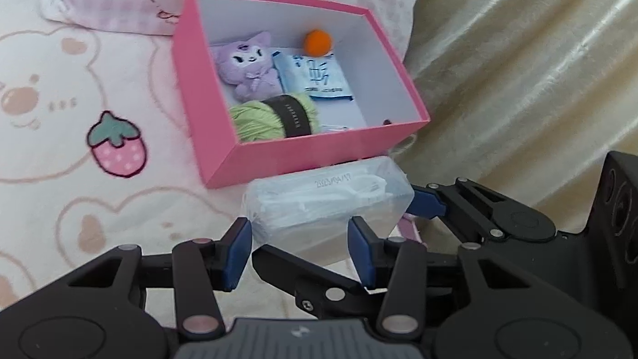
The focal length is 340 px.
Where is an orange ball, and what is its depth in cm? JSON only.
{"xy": [318, 41], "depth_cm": 48.6}
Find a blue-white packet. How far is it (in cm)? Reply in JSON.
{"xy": [315, 78], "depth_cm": 49.3}
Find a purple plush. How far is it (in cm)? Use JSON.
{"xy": [247, 66], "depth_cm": 41.7}
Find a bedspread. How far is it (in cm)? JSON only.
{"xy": [45, 148], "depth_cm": 27.4}
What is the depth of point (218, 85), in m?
0.291
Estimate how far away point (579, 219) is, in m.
0.463
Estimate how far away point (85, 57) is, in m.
0.342
